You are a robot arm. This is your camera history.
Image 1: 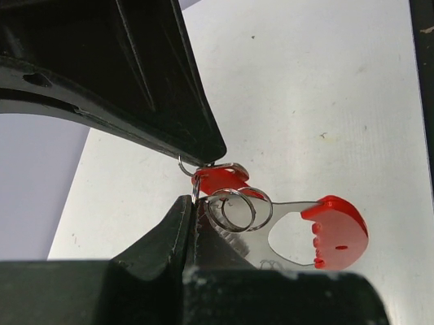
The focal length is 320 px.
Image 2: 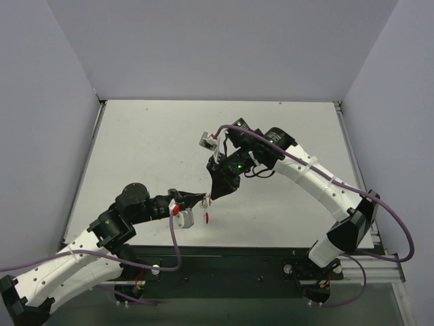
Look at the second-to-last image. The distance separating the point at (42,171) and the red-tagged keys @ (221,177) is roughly 0.691 metres.
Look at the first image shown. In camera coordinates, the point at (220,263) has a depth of 0.077 metres.
